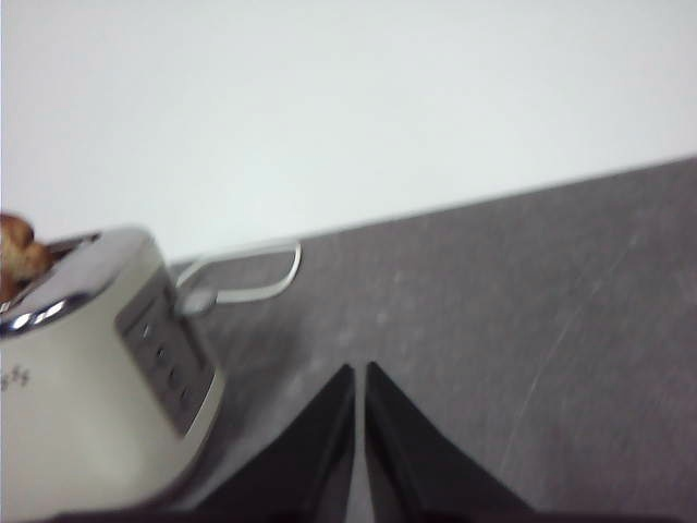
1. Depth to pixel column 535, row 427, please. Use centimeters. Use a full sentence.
The depth of pixel column 535, row 427 is 34.9 centimeters.
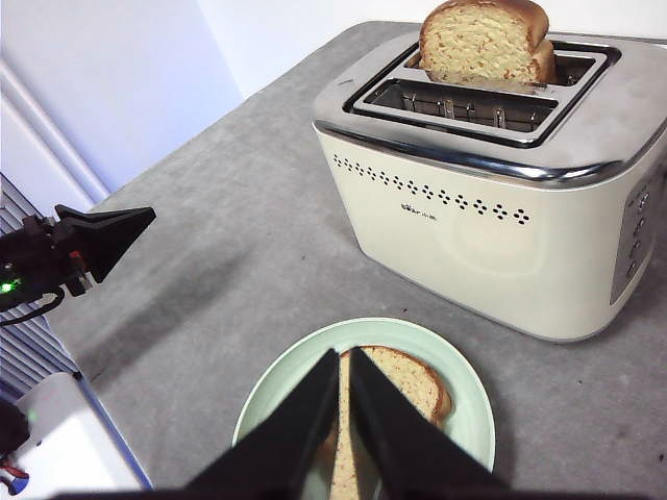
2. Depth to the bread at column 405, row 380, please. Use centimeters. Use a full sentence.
The depth of the bread at column 405, row 380 is 36.7 centimeters.
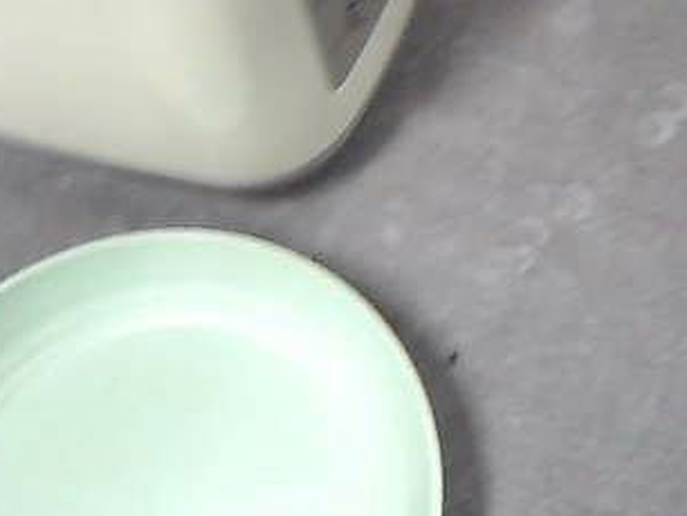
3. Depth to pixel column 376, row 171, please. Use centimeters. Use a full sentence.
The depth of pixel column 376, row 171 is 39.5 centimeters.
